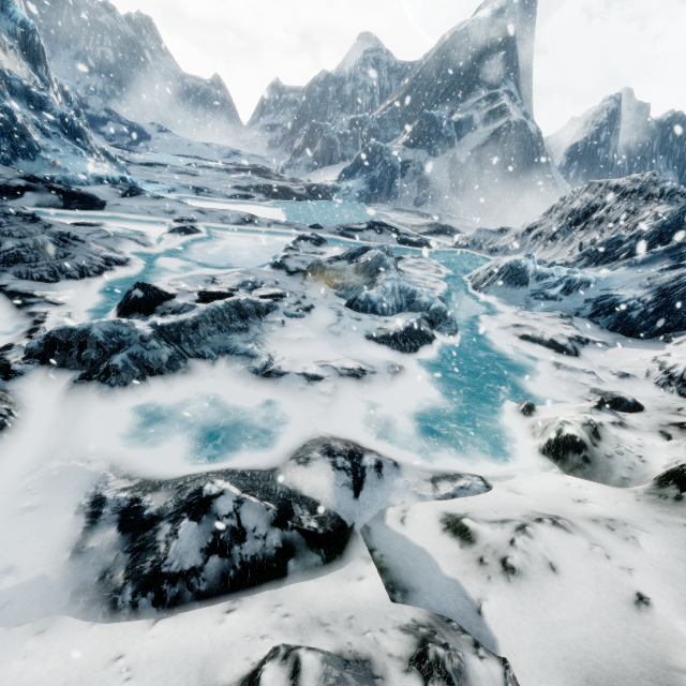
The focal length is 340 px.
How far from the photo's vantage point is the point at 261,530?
3008 millimetres

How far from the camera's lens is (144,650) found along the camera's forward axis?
2.36 meters

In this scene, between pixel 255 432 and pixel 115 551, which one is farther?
pixel 255 432

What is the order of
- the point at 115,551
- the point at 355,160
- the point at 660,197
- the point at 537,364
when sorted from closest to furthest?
the point at 115,551
the point at 537,364
the point at 660,197
the point at 355,160

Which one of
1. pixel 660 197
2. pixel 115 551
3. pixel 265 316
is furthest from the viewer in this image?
pixel 660 197

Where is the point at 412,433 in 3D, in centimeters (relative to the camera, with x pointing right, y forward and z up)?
(108, 536, -142)

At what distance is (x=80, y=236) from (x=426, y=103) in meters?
56.6

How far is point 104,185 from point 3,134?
16.1ft

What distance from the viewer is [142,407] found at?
15.9 feet

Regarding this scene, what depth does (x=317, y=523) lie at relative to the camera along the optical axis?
3256 millimetres

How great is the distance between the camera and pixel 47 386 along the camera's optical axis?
15.5 feet

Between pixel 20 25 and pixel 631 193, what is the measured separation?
4575 centimetres

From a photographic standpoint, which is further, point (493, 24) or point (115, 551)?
point (493, 24)

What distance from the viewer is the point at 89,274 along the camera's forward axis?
26.0ft

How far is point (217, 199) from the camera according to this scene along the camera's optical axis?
21609 millimetres

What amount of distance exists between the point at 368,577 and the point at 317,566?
464 millimetres

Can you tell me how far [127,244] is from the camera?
10.6 m

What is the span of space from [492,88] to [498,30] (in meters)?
11.1

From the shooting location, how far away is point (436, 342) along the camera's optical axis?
26.2ft

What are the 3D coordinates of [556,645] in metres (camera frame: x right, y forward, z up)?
(1.53, 2.45, -2.16)

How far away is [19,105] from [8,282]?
61.9 ft

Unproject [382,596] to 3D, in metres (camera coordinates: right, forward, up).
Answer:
(0.33, 2.88, -2.13)

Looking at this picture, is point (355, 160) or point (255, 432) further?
point (355, 160)
